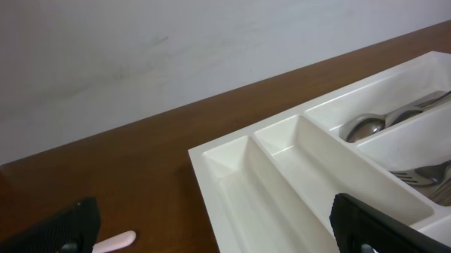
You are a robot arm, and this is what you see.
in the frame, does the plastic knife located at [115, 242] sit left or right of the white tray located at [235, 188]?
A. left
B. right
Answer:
A
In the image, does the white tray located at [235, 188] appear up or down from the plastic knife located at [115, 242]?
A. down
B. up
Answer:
B
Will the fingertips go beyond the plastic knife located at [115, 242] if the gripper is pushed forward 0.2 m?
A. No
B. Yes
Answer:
B
